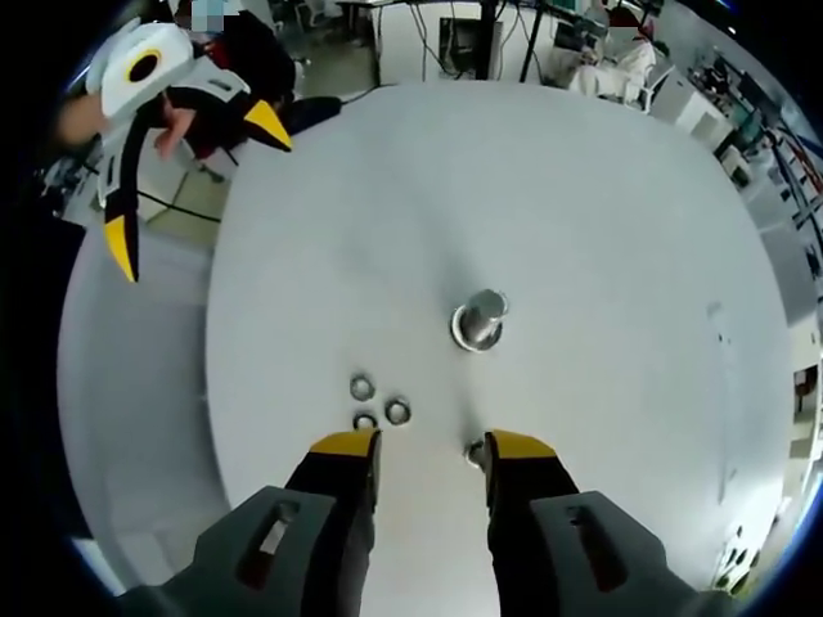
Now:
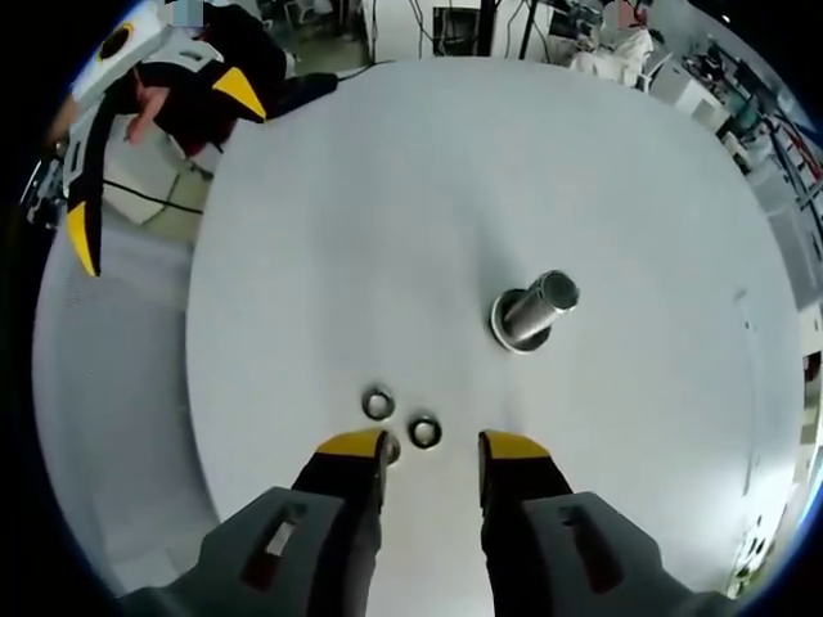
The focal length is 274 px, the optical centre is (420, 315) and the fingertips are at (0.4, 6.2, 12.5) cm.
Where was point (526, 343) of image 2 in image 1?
[480, 344]
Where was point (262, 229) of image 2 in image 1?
[274, 241]
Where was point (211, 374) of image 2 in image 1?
[227, 367]
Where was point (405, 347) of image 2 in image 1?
[383, 345]
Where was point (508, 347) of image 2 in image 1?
[465, 347]
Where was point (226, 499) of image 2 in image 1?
[236, 482]
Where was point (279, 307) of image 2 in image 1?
[285, 310]
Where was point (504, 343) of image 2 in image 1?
[462, 344]
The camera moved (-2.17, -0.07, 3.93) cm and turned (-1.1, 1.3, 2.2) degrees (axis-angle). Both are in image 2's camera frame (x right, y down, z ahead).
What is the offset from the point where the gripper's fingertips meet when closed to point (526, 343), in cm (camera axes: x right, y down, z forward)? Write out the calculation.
Match in image 1: (480, 344)
Lens distortion: too large to triangulate
Depth by eye ≈ 14.1 cm
Right of the camera ≈ 5.8 cm
Down from the camera ≈ 1.5 cm
From the fingertips = (right, down, depth) - fingertips = (5.8, 1.5, 14.1) - (0.4, 6.2, 12.5) = (5.4, -4.7, 1.6) cm
Is that point where the fingertips would close? no
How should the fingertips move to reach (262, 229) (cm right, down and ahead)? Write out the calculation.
Match in image 1: (274, 241)
Lens distortion: too large to triangulate
Depth by eye ≈ 18.6 cm
Right of the camera ≈ -12.7 cm
Down from the camera ≈ -6.9 cm
From the fingertips = (right, down, depth) - fingertips = (-12.7, -6.9, 18.6) - (0.4, 6.2, 12.5) = (-13.1, -13.1, 6.1) cm
Is that point where the fingertips would close? no
